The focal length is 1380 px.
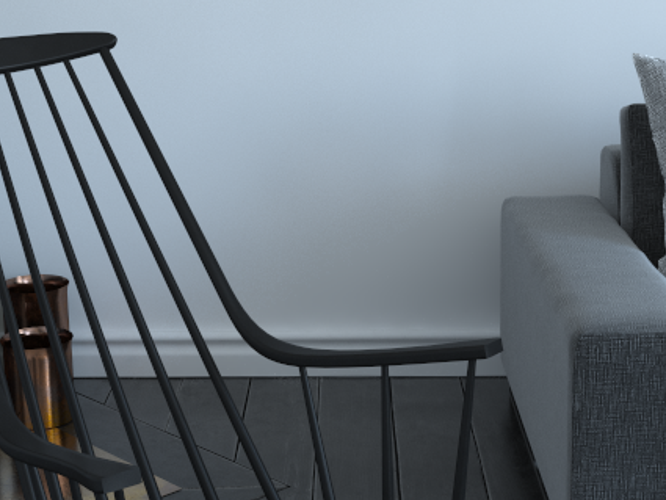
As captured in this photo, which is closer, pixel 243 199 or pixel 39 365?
pixel 39 365

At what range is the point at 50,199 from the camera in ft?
6.32

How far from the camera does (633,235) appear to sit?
9.86 feet

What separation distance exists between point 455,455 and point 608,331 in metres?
0.81

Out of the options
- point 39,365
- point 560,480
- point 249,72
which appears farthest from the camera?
point 249,72

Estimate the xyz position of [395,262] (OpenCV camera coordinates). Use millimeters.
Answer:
(151, 29, 3454)

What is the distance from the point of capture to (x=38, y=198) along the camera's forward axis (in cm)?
342

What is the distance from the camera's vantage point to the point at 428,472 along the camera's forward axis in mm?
2940

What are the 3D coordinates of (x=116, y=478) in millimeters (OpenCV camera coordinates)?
(-212, 224, 1346)

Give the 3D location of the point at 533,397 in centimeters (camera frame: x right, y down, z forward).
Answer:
(39, 28, 277)

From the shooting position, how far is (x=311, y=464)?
2979mm

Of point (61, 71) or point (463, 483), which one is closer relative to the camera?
point (463, 483)

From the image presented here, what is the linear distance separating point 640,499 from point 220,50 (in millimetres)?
1526

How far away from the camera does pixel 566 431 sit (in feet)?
7.75

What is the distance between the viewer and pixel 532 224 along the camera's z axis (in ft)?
9.78

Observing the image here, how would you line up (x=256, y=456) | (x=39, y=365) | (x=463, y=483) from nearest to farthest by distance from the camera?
(x=463, y=483) < (x=256, y=456) < (x=39, y=365)

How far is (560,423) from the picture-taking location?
2427mm

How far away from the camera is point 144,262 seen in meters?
3.46

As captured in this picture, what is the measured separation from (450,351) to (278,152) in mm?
1706

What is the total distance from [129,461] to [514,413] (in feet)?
2.96

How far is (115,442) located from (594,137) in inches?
52.9

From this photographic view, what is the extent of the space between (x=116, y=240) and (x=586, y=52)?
1228 mm
